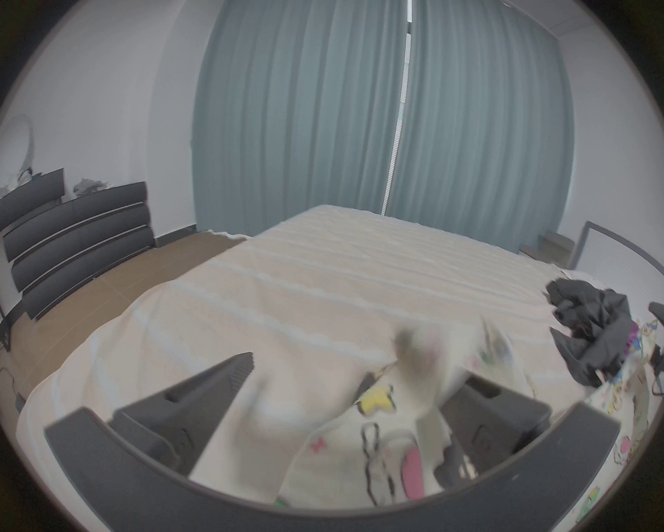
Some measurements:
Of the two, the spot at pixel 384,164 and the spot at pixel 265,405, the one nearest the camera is the spot at pixel 265,405.
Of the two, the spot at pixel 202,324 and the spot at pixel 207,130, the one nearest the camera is the spot at pixel 202,324.
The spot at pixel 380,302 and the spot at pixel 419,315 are 6 centimetres apart.
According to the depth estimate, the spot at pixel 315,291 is 24 centimetres from the camera.
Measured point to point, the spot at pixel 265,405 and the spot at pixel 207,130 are 188 centimetres apart.
